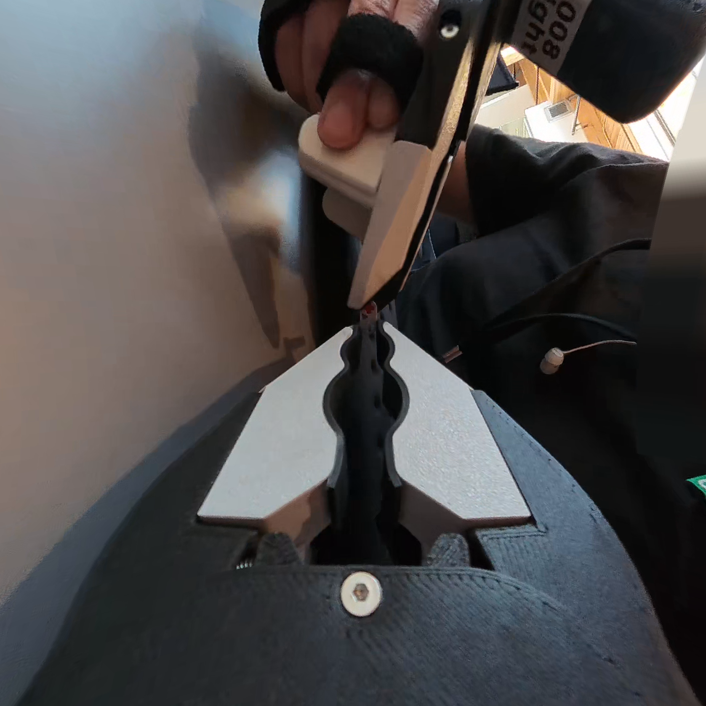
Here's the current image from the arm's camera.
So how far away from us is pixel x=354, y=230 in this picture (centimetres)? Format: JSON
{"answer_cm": 18.6}
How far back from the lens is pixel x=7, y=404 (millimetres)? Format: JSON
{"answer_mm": 69}
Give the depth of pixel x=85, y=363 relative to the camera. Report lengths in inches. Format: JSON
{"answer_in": 3.3}
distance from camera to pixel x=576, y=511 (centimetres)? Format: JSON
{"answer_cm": 6.2}
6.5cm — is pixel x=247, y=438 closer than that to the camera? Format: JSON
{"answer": false}
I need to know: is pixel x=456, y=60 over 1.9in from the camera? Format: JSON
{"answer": true}
